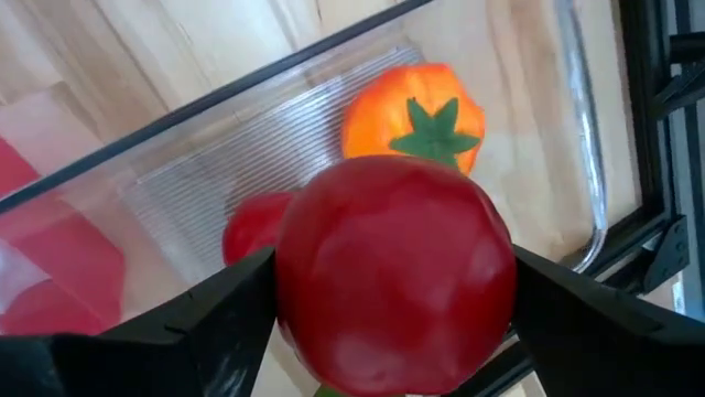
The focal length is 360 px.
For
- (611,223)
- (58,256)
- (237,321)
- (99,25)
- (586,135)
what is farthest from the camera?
(611,223)

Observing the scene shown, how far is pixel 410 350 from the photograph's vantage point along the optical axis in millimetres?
78

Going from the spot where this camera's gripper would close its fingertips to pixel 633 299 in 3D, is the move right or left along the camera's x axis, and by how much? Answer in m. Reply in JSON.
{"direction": "right", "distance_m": 0.045}

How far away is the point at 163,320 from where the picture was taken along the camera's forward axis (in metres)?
0.062

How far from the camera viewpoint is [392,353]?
0.258ft

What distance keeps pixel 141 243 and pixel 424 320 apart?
0.195m

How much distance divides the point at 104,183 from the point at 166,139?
4.1cm

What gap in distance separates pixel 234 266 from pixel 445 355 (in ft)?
0.176

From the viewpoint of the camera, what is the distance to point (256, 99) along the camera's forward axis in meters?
0.209

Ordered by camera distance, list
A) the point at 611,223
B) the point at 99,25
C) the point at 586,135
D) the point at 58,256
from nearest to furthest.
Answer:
the point at 58,256
the point at 99,25
the point at 586,135
the point at 611,223

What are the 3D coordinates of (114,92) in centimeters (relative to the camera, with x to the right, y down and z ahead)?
(-12.7, -5.8, 18.6)

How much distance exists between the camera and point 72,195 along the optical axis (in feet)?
0.630

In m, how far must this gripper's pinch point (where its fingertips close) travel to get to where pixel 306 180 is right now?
0.133

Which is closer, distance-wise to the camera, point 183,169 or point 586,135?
point 183,169

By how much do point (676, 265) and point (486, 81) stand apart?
27.8 cm

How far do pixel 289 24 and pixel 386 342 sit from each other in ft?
0.616

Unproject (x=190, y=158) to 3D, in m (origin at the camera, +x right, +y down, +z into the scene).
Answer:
(-0.096, -0.025, 0.206)

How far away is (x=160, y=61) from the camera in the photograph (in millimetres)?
189

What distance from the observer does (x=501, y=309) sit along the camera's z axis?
85mm

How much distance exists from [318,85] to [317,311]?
16.8cm

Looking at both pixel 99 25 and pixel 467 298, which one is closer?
pixel 467 298

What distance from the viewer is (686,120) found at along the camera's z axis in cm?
29.7

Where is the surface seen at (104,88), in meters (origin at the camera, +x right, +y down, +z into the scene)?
(-0.131, -0.059, 0.185)

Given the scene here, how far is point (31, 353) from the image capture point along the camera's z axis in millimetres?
35

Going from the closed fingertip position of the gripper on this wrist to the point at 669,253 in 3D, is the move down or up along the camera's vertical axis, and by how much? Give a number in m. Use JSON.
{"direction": "down", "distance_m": 0.030}

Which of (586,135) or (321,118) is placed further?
(586,135)

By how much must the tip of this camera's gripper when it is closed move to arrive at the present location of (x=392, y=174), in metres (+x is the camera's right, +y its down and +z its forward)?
(-0.002, -0.025, -0.022)
